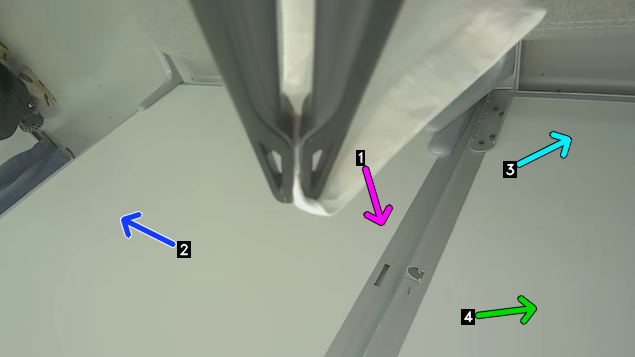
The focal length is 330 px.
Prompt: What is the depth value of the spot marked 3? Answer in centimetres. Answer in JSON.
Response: {"value_cm": 49.6}

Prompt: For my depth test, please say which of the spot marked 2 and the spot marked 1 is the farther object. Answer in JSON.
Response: {"value": "spot marked 2"}

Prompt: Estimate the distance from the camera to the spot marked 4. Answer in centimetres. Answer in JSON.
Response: {"value_cm": 33.4}

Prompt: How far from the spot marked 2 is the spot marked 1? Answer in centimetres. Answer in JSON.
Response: {"value_cm": 55.3}

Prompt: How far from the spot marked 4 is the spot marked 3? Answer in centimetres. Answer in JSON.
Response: {"value_cm": 29.4}

